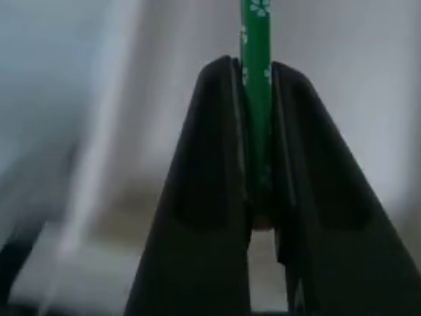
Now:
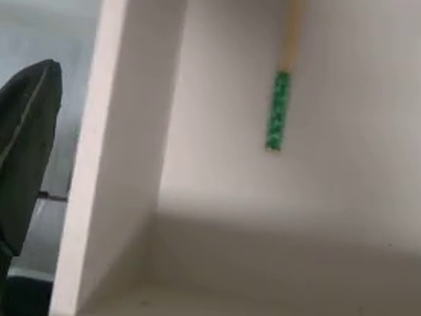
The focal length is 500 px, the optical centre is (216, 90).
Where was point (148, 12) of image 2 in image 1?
[145, 15]
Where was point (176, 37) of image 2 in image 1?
[165, 28]
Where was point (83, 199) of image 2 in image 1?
[97, 145]
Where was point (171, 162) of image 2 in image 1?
[158, 122]
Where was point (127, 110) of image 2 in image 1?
[128, 85]
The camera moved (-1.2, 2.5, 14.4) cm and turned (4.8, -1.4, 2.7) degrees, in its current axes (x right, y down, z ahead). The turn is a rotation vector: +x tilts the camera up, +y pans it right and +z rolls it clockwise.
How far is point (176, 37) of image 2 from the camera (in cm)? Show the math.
In image 1: (165, 28)
Lens distortion: small
With the camera's turn undone = (165, 28) rotated by (-4.8, 1.4, -2.7) degrees = (176, 72)
Shift in y = 72 − 37 = 35 px
Pixels from centre = 72 − 90 = -18 px
Depth = (focal length × move down − pixels from centre × move ahead) / shift = (500 × 2.5 − (-18) × 14.4) / 35 = (1250 − (-259.2)) / 35 = 1509.2 / 35 = 43.1 cm
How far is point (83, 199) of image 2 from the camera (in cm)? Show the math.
In image 1: (97, 145)
Lens distortion: small
With the camera's turn undone = (97, 145) rotated by (-4.8, 1.4, -2.7) degrees = (112, 193)
Shift in x = 112 − 83 = 29 px
Pixels from centre = 112 − 216 = -104 px
Depth = (focal length × move right − pixels from centre × move ahead) / shift = (500 × (-1.2) − (-104) × 14.4) / 29 = (-600 − (-1497.6)) / 29 = 897.6 / 29 = 31.0 cm
